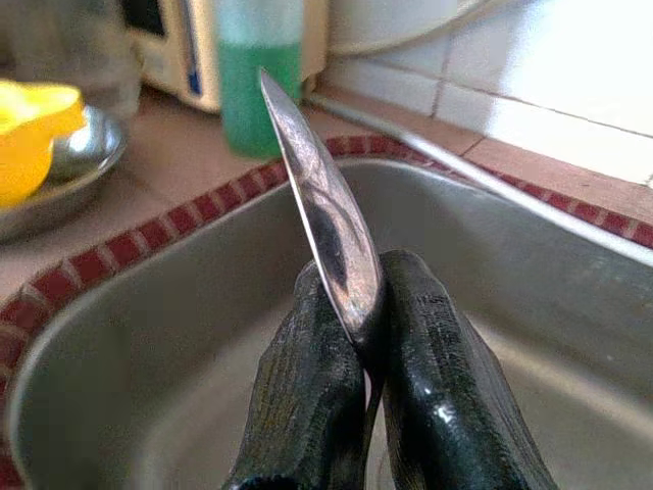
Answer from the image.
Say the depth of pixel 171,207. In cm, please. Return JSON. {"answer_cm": 25.7}
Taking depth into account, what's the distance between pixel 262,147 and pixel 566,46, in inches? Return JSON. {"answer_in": 9.5}
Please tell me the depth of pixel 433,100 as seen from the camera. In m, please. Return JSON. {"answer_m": 0.387}
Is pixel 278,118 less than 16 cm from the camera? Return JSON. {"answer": true}
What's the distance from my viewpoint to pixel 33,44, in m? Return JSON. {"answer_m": 0.324}
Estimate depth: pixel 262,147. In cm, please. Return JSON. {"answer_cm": 30.3}
